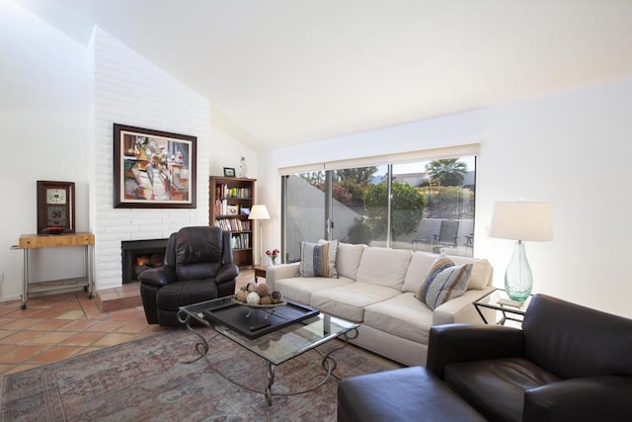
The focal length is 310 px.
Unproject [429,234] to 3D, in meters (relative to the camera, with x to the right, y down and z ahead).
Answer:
(1.40, 0.29, 3.83)

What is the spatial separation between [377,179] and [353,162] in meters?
0.44

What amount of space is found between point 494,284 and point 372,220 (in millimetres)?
1763

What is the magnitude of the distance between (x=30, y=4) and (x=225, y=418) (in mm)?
4395

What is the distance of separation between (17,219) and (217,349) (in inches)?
133

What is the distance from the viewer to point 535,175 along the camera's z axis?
2926mm

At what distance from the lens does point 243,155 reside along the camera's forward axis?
5.92m

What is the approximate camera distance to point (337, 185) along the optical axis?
16.4 feet

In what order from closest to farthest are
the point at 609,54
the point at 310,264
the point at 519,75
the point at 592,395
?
the point at 592,395, the point at 609,54, the point at 519,75, the point at 310,264

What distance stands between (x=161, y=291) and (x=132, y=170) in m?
1.96

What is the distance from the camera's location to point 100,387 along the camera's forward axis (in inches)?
81.2

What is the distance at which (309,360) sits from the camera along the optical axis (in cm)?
248

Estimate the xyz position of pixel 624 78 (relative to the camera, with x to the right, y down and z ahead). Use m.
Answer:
(2.43, -1.04, 2.45)

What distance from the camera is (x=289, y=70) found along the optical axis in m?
3.48

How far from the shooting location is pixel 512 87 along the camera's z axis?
2852 millimetres

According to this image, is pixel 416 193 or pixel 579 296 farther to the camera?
pixel 416 193

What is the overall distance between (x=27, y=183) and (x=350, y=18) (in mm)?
4388

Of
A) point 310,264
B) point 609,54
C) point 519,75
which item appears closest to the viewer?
point 609,54

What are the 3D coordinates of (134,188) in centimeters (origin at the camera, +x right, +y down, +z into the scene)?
(-239, -30, 409)

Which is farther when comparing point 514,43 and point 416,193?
point 416,193

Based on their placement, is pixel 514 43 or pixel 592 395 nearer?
pixel 592 395

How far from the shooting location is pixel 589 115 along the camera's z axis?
8.61ft

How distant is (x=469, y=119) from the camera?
335 centimetres
